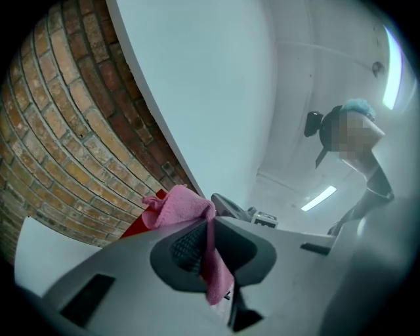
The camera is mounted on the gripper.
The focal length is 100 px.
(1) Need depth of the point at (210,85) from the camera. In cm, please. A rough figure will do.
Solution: 32
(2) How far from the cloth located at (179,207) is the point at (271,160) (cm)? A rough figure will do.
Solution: 255
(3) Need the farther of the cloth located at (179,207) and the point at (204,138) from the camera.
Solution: point at (204,138)
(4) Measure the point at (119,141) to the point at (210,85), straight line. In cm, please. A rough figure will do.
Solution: 41
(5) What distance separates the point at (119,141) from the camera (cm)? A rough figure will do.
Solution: 29
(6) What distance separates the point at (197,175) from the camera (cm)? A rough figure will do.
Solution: 50
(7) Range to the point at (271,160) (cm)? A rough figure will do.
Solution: 212
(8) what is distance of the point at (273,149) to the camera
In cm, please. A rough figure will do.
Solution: 190
